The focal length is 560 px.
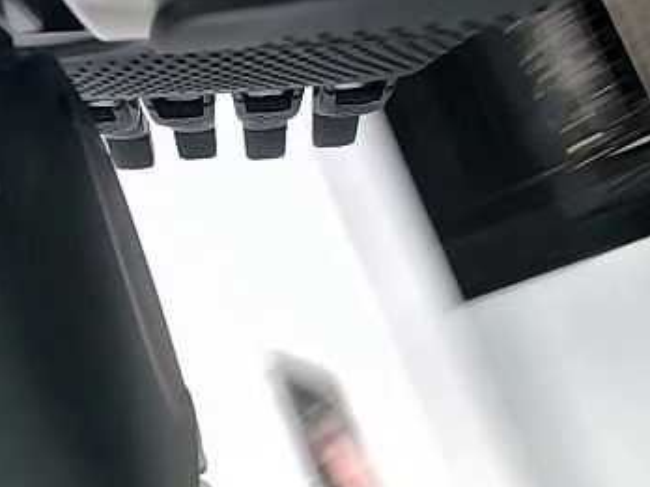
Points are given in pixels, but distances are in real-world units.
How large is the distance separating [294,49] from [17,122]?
0.037 meters

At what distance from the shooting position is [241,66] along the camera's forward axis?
0.254 feet

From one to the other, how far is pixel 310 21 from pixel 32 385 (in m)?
0.044

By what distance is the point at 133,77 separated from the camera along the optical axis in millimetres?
78

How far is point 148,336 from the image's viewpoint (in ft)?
0.217

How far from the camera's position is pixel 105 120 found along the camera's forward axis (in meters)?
0.113

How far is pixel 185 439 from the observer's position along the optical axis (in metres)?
0.074

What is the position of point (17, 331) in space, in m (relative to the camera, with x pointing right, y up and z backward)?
(-0.027, -0.008, -0.047)

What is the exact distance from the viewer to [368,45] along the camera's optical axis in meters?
0.071

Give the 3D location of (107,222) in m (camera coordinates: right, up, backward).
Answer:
(-0.024, 0.002, -0.059)

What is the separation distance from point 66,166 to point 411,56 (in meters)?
0.047

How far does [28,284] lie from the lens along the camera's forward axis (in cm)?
4.7

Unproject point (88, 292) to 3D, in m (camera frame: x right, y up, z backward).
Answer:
(-0.024, -0.005, -0.054)

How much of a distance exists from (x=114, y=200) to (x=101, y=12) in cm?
2.2

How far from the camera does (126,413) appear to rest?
0.193 ft

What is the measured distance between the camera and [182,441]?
0.235 feet

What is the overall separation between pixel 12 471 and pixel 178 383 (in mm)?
27
